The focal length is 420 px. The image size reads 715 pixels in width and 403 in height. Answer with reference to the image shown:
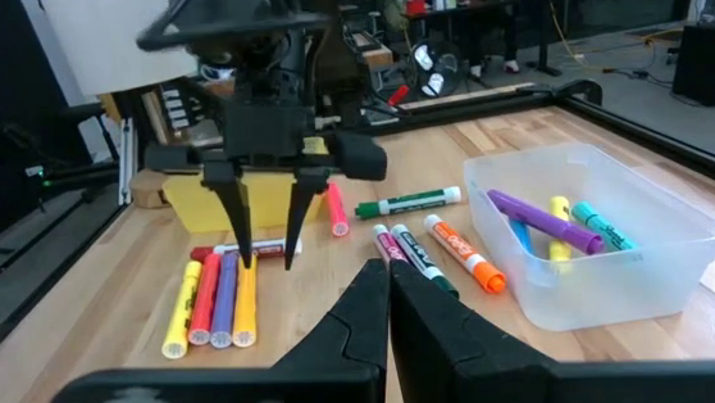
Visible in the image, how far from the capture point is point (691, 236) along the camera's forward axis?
0.28m

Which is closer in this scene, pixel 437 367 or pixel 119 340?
pixel 437 367

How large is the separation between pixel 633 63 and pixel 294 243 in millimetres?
4807

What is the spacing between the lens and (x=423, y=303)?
0.08 m

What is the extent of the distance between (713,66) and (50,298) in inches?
151.06

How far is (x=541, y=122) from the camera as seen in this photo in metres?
0.68

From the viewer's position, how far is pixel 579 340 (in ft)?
0.92

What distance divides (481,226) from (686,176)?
0.839 ft

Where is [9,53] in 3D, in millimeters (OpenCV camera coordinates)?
(-2269, -964, 2716)

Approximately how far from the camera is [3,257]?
8.240 ft

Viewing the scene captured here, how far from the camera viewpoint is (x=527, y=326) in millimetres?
297

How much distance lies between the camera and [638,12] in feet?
16.02

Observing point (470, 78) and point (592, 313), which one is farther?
point (470, 78)

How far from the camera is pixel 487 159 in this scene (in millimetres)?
418

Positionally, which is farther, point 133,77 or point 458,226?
point 133,77

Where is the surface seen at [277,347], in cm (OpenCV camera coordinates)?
(-6.2, 11.2, 31.8)

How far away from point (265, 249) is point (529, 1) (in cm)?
478.5

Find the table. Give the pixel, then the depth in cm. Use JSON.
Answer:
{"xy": [271, 266], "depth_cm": 42.6}
